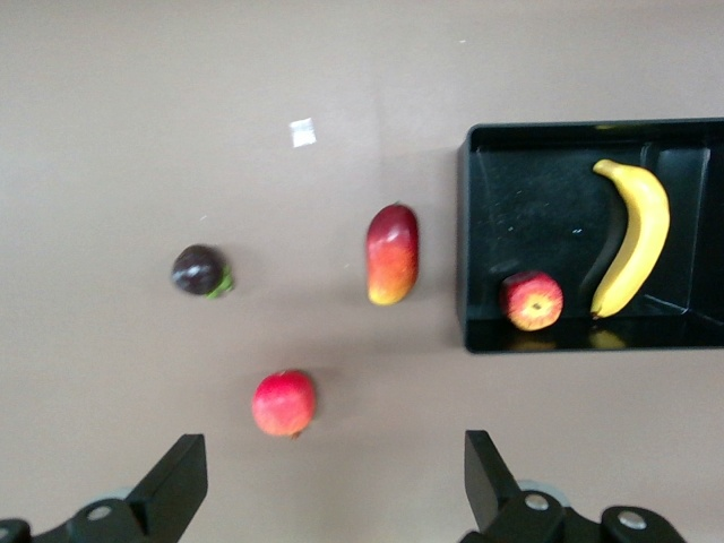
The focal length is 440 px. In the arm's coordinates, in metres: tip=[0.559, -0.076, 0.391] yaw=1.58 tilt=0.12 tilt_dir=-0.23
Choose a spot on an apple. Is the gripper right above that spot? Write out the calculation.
Apple: pixel (532, 296)
Going straight down, the gripper lands at: (366, 261)
Gap right in the picture ~ 0.193 m
Gap up in the picture ~ -0.034 m
Picture right, in the arm's axes = (cos(yaw), sin(yaw)) = (cos(1.58), sin(1.58)) = (-0.009, 1.000)
Picture up, in the arm's axes = (-sin(yaw), cos(yaw)) = (-1.000, -0.009)
Move = gap right * picture right + gap up * picture up = 0.193 * (-0.009, 1.000) + (-0.034) * (-1.000, -0.009) = (0.032, 0.193) m
Target = tip + move = (0.559, -0.076) + (0.032, 0.193) = (0.591, 0.117) m
Distance to move = sqrt(0.032**2 + 0.193**2) = 0.196 m
Lined up (within 0.02 m)? 0.196 >= 0.02, so no
